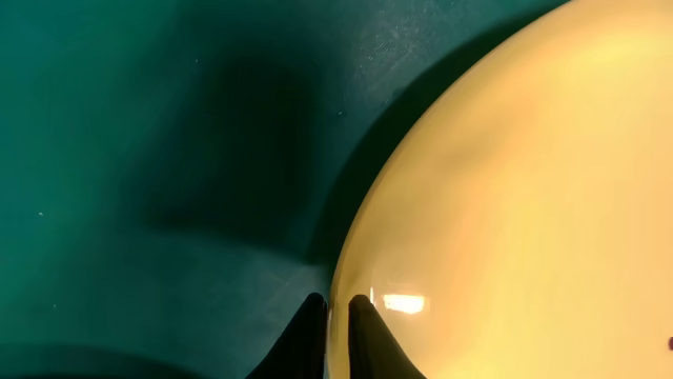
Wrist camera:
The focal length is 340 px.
Q: fingertip offset to the turquoise tray at (125, 125) in gripper frame (m)? Answer: left: 0.057 m, up: 0.048 m, forward: 0.019 m
Does the ray from the fingers go within 0.03 m of the yellow-green plate at (526, 211)? Yes or no? Answer: no
How much does the wrist need to advance for the fingertips to be even with the yellow-green plate at (526, 211) (m)? Answer: 0.026 m
